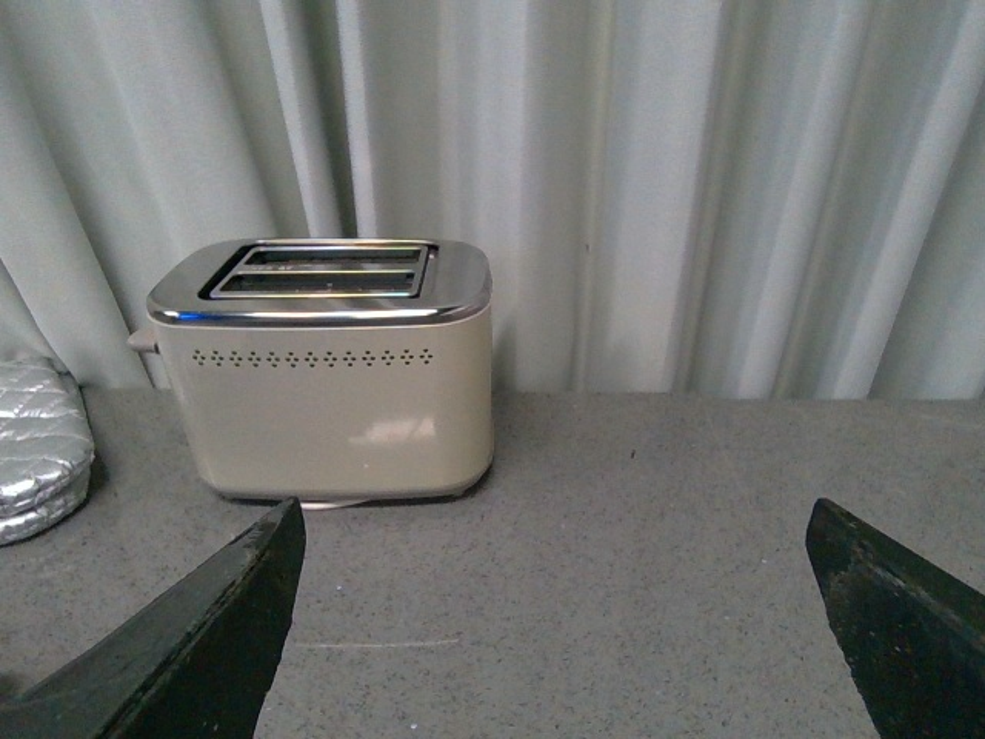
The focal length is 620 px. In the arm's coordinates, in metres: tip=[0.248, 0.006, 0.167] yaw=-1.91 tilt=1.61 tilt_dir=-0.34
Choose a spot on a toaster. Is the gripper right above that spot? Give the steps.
Toaster: at (330, 362)
Going straight down, the gripper lands: below the picture
Offset right in the picture ~ -0.128 m
Offset up in the picture ~ 0.307 m
Picture right, in the arm's axes = (cos(yaw), sin(yaw)) = (cos(-1.91), sin(-1.91)) = (-0.333, -0.943)
Picture up, in the arm's axes = (-sin(yaw), cos(yaw)) = (0.943, -0.333)
Move = offset right * picture right + offset up * picture up = -0.128 * (-0.333, -0.943) + 0.307 * (0.943, -0.333) = (0.332, 0.018) m
New position = tip + move = (0.248, 0.006) + (0.332, 0.018) = (0.580, 0.024) m
Length of the move = sqrt(0.332**2 + 0.018**2) = 0.332 m
Lined up (within 0.02 m)? 0.332 >= 0.02, so no
